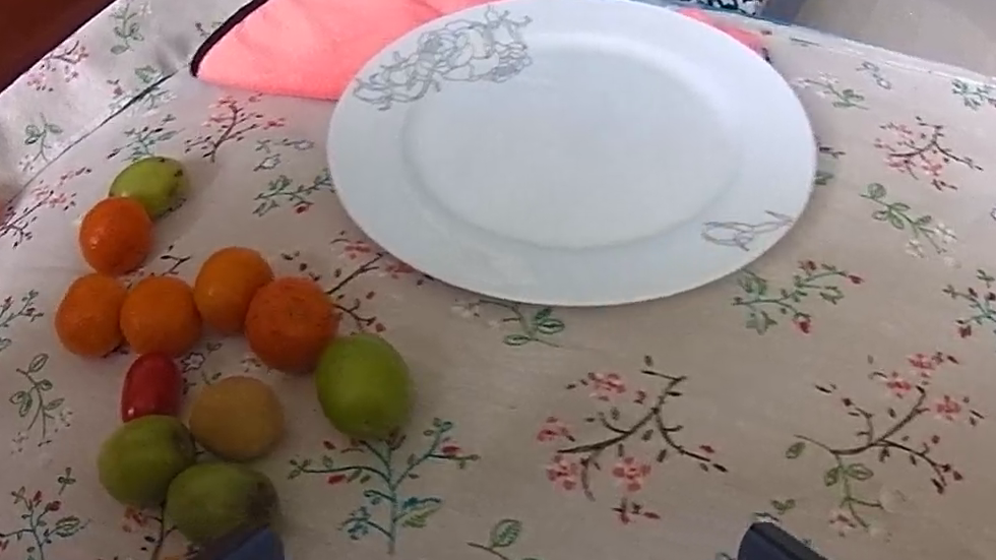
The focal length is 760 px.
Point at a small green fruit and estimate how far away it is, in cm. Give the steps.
Position in the image: (365, 386)
Opposite edges: (355, 336), (373, 440)
Size in pixels = sqrt((373 - 355)^2 + (440 - 336)^2) = 106 px
Real size: about 3.2 cm
Distance = focal length * real size / size in pixels = 760 * 3.2 / 106 = 22.9 cm
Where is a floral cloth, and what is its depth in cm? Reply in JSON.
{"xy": [907, 386], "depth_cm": 23.9}
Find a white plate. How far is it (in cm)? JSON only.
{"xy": [562, 147], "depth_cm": 31.1}
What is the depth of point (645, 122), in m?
0.32
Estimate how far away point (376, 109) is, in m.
0.32
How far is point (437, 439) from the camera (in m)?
0.24
